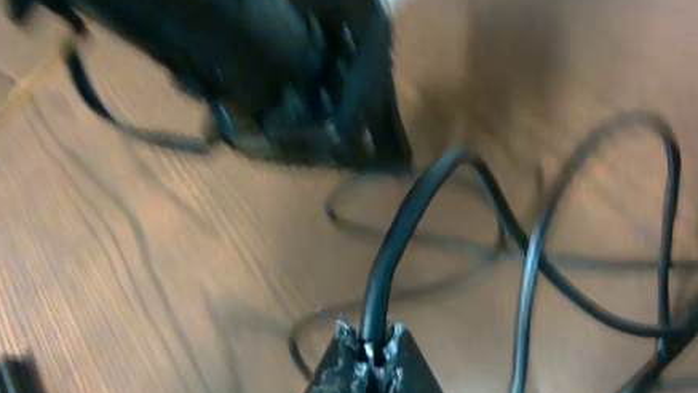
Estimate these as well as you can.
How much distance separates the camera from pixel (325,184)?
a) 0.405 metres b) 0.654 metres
a
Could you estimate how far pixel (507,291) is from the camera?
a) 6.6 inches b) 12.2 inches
b
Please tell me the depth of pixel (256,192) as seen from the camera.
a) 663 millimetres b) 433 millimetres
b
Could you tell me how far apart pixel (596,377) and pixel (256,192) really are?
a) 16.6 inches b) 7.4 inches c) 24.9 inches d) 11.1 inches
d
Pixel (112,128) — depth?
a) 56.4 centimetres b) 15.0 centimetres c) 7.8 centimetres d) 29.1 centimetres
a
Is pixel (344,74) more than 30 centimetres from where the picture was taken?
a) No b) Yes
a
